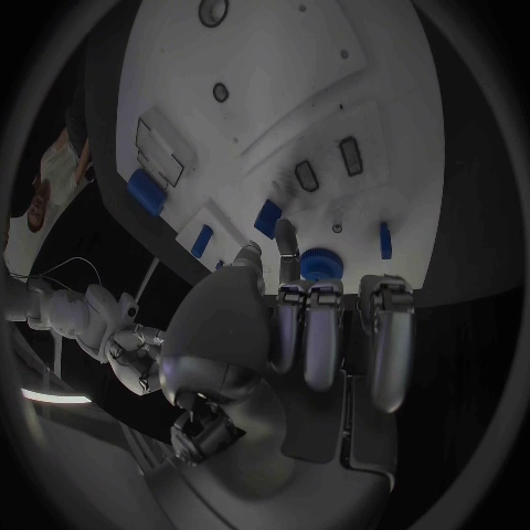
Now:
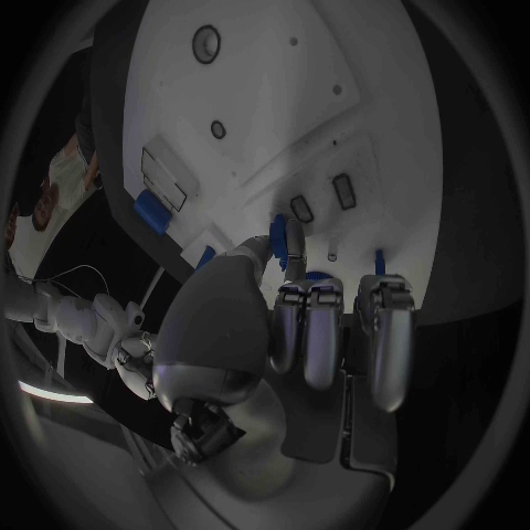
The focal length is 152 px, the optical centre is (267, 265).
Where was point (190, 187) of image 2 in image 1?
[187, 158]
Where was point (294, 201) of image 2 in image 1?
[299, 167]
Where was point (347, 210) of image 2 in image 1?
[353, 176]
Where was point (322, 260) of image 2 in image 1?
[327, 232]
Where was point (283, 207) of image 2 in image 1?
[287, 174]
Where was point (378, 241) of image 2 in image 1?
[383, 211]
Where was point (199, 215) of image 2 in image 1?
[196, 192]
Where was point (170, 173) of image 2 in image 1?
[167, 145]
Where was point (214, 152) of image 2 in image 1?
[215, 118]
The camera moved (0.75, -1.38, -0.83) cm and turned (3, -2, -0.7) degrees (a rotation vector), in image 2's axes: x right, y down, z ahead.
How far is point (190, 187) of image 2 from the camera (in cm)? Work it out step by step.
In image 1: (187, 158)
Lens distortion: too large to triangulate
Depth by eye ≈ 14.5 cm
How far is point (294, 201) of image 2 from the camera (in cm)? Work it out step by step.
In image 1: (299, 167)
Lens distortion: too large to triangulate
Depth by eye ≈ 12.0 cm
